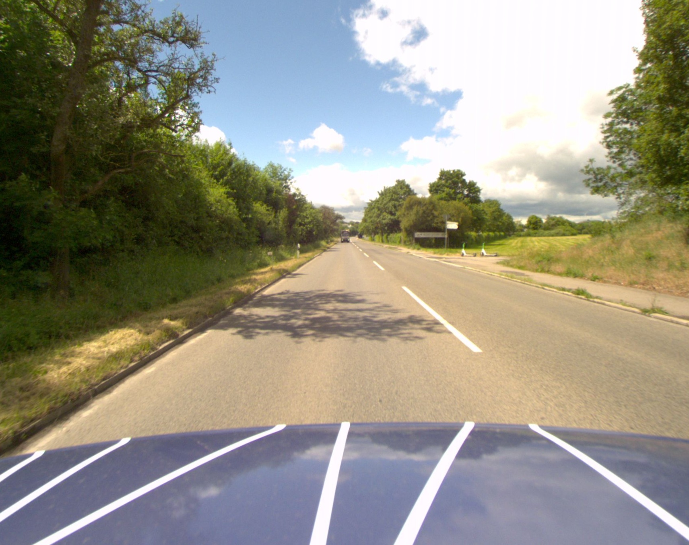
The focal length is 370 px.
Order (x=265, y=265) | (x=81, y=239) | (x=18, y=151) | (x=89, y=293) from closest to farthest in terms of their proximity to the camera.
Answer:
(x=18, y=151), (x=81, y=239), (x=89, y=293), (x=265, y=265)

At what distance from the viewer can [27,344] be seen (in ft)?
18.1

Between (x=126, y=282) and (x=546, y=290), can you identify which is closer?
(x=126, y=282)

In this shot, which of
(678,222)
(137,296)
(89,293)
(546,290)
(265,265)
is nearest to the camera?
(89,293)

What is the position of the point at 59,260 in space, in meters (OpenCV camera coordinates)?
(-6.22, -0.28, 8.02)

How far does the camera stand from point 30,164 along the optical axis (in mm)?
7217

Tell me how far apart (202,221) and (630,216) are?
20939mm

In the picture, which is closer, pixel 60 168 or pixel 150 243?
pixel 60 168

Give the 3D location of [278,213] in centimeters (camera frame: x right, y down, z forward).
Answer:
(-669, -605, 3672)

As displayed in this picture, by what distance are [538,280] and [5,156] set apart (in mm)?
15617

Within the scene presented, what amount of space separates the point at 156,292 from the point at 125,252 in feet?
6.06

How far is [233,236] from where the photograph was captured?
21.2m

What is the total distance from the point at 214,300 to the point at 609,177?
62.1 ft

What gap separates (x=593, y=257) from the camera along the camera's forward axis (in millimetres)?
13880

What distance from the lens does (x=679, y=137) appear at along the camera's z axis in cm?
954

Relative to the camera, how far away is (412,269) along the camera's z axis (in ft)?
59.5

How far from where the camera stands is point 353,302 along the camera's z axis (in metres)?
9.43

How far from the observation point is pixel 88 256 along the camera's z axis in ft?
33.4

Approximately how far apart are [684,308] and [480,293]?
4.42 meters

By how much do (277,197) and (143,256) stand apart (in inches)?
917

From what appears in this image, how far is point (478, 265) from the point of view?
20238 mm

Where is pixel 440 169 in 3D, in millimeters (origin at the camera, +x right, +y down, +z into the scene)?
(19048, -20443, 70919)
